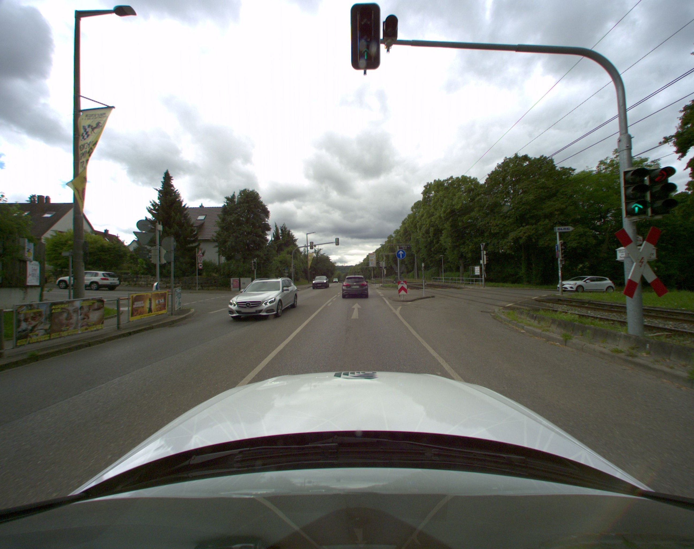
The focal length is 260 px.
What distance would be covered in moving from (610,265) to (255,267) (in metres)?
37.9

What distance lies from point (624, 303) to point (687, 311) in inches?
93.3

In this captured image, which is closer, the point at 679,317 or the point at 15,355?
the point at 15,355

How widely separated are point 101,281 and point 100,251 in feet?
27.9

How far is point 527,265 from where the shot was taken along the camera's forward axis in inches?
1114

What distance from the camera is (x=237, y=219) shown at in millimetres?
29966

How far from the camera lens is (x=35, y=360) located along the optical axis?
211 inches

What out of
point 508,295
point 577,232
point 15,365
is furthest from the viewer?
point 577,232

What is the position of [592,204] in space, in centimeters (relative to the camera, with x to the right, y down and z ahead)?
(2901, -814, 3129)

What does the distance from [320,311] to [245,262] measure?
22043mm

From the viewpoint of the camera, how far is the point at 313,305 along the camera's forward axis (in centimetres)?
1294

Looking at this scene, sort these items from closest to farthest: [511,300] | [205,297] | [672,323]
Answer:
[672,323]
[511,300]
[205,297]

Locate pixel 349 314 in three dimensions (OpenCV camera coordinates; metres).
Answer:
(-0.08, 1.56, 10.05)

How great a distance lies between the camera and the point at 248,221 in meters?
30.2

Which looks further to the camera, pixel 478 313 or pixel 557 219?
pixel 557 219

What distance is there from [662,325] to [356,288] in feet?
41.0

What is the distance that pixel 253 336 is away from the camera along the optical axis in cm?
676

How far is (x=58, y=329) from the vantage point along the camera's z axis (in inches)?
247

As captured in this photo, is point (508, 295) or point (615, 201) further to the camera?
point (615, 201)

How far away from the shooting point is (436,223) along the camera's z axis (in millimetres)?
40098

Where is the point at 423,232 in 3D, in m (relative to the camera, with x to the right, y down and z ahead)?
(11.82, -6.58, 42.70)

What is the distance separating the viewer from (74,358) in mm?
5566

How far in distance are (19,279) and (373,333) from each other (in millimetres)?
13357
